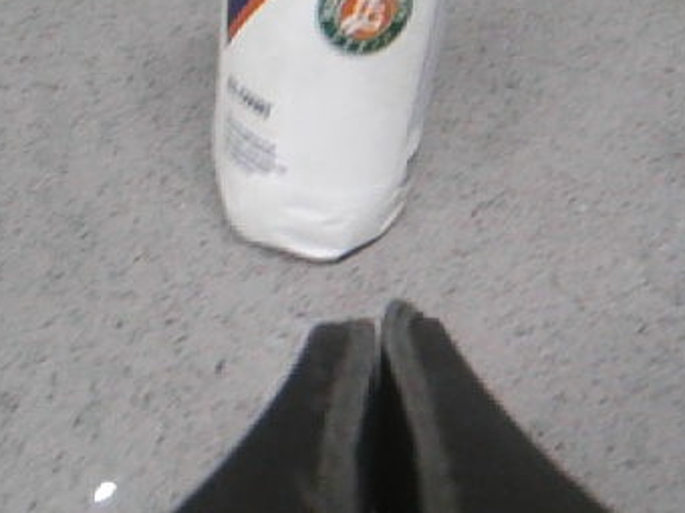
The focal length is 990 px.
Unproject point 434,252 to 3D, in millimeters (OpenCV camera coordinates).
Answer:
(34, -2, 369)

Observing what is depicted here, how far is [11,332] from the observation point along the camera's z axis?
0.330 metres

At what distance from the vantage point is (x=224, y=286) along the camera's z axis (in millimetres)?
347

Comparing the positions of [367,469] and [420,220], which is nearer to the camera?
[367,469]

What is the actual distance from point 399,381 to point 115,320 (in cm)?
24.6

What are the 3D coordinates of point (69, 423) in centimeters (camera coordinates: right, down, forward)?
(-8.2, 5.0, 31.1)

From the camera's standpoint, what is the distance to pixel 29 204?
0.366m

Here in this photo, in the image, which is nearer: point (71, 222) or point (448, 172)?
point (71, 222)

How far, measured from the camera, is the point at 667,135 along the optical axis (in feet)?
1.425

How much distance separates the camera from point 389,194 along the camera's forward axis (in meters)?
0.340

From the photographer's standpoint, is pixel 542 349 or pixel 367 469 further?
pixel 542 349

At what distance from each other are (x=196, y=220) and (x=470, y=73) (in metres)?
0.156

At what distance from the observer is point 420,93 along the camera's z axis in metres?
0.313

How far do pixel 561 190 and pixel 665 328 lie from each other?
7.3cm

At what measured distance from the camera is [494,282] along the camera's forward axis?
14.31 inches

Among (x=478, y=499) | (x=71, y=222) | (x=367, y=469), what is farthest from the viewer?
(x=71, y=222)

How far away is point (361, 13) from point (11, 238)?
0.160 m

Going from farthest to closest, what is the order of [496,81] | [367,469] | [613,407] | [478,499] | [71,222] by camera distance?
1. [496,81]
2. [71,222]
3. [613,407]
4. [367,469]
5. [478,499]

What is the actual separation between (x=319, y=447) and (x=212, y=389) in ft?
0.775

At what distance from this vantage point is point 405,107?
1.012 ft

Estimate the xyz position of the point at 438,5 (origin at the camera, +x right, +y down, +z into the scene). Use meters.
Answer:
(0.028, -0.074, 0.285)

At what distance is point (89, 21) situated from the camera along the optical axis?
44.2cm

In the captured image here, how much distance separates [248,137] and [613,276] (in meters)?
0.153
